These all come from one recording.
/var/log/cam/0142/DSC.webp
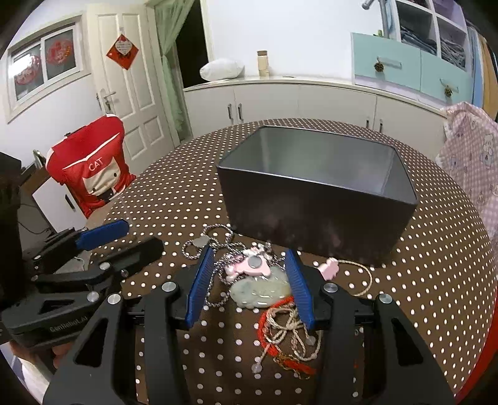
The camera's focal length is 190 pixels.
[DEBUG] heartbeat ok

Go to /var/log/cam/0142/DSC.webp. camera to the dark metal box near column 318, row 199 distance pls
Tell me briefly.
11.2 cm or so.

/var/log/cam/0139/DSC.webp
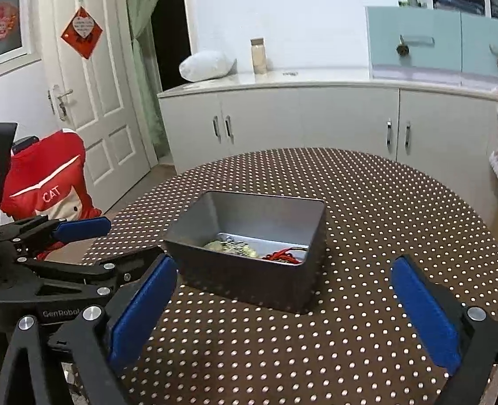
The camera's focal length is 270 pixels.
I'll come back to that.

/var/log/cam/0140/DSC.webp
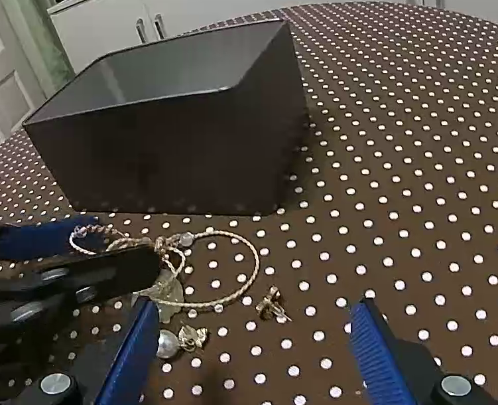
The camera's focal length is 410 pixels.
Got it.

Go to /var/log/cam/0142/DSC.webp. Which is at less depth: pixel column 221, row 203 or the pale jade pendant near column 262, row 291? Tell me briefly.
Closer: the pale jade pendant near column 262, row 291

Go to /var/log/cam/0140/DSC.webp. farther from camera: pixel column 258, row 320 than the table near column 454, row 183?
no

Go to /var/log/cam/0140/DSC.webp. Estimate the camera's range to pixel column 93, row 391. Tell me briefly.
About 7.5 cm from the camera.

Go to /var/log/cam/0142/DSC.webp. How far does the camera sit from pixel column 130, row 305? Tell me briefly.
The depth is 6.3 cm.

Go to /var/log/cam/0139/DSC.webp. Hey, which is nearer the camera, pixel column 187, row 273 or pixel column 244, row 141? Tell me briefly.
Pixel column 187, row 273 is the nearer one.

